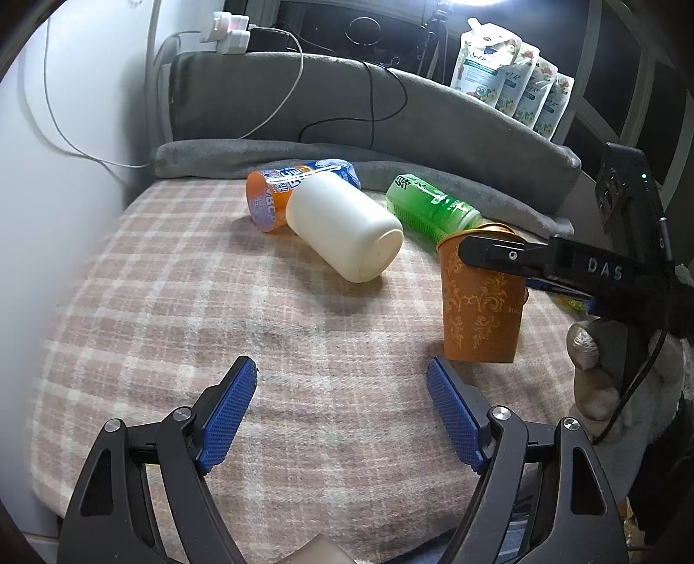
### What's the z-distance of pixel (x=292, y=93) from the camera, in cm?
Somewhere near 30.8 cm.

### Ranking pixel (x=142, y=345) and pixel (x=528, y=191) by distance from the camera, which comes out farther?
Pixel (x=528, y=191) is deeper.

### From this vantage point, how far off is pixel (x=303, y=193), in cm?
It's 22.7 cm away.

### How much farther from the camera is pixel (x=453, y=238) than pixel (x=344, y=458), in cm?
2.2 cm, approximately.

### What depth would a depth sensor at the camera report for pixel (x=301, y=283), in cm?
22.9 cm or so.

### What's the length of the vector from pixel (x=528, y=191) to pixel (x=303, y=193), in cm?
About 48.4 cm, straight-line.

